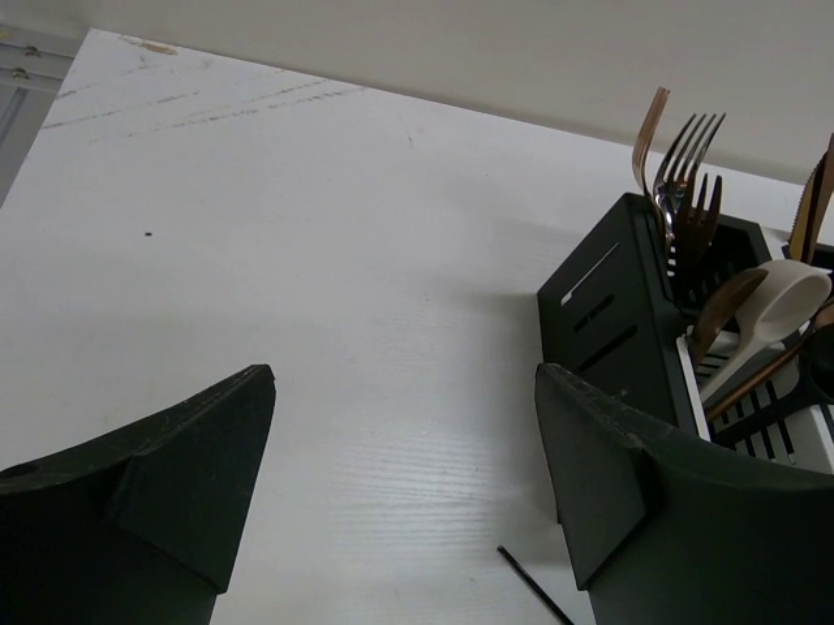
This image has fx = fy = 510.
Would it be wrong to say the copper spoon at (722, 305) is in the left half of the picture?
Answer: Yes
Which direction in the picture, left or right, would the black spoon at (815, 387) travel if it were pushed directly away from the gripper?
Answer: Right
